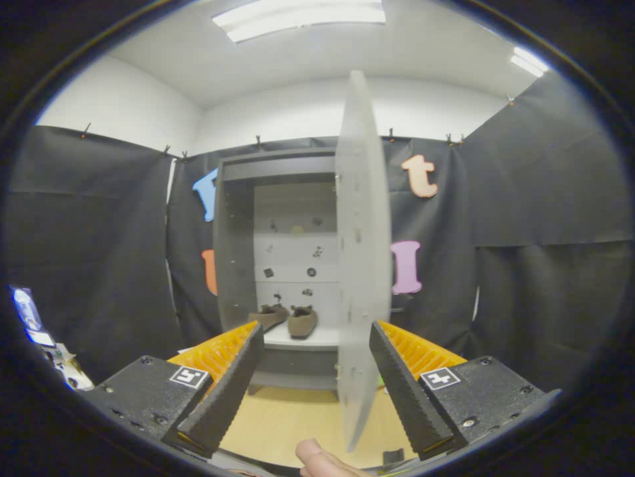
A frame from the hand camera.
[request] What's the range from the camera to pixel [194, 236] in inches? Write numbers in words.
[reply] Forty-six inches
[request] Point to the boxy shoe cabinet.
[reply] [276, 265]
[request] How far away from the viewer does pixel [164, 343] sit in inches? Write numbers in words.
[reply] Thirty-seven inches
